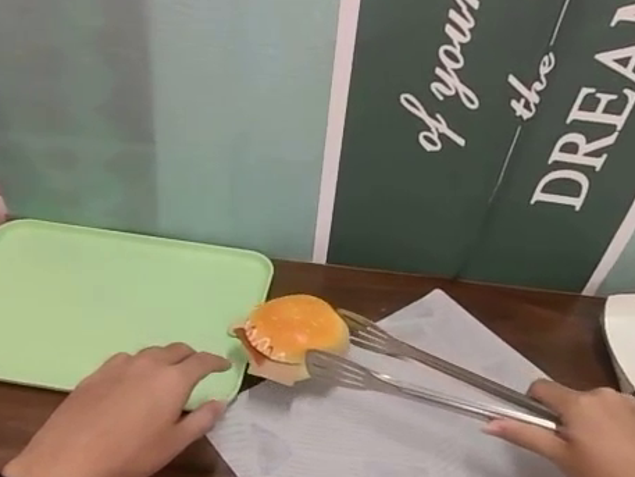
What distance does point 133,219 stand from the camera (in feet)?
2.265

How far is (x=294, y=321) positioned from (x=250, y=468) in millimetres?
138

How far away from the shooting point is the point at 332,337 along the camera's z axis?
0.547 metres

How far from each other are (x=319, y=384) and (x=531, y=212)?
0.284 meters

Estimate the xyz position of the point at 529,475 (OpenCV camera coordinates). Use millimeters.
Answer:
(179, 221, 527)

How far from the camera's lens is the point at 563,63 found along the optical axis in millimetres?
541

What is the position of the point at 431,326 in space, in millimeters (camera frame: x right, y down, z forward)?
(117, 101, 655)

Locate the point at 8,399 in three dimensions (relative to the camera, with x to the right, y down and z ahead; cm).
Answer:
(-27.1, 15.6, 55.0)

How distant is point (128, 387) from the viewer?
0.392m

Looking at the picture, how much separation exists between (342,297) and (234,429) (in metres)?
0.216

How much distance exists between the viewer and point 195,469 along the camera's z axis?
0.504 metres

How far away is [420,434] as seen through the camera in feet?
1.800

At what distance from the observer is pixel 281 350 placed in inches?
20.71

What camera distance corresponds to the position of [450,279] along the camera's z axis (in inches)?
27.81

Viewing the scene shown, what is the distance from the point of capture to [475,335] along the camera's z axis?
636 millimetres
